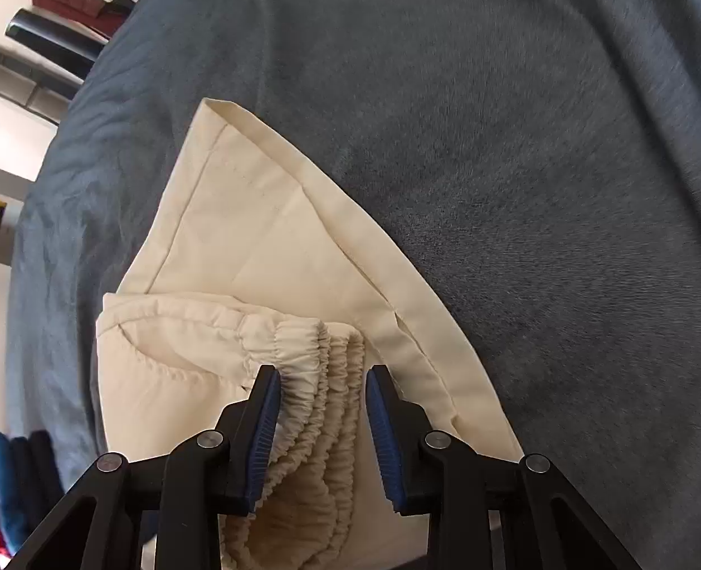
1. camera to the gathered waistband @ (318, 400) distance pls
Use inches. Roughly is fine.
4 in.
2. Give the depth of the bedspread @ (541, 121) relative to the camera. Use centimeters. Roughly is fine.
10 cm.
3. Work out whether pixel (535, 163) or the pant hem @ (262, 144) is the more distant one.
The pant hem @ (262, 144).
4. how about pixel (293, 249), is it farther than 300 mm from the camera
No.
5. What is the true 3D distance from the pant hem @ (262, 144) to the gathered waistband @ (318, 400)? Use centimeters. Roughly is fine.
11 cm.
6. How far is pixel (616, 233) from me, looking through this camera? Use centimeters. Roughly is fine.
8 cm.
